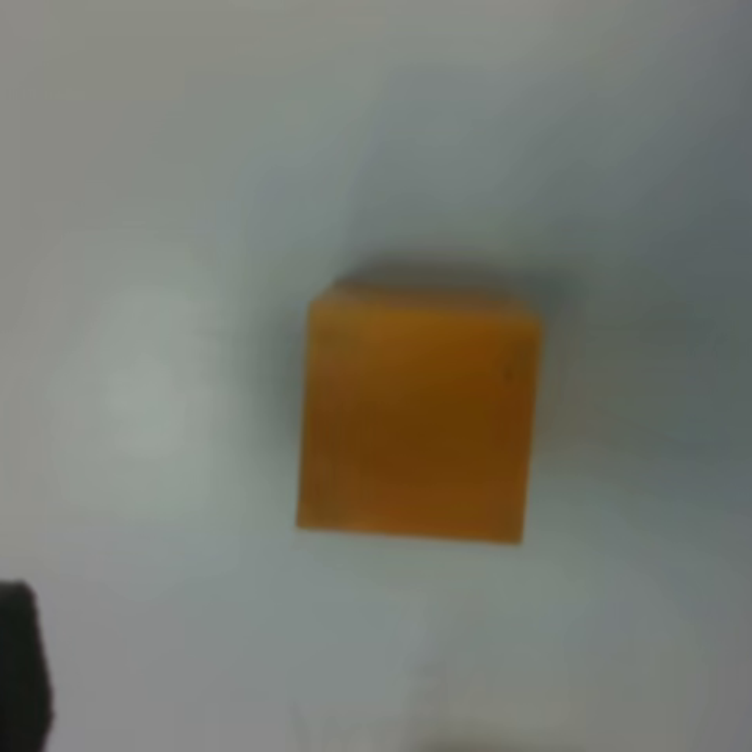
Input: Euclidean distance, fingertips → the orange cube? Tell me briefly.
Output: My estimate: 52 mm.
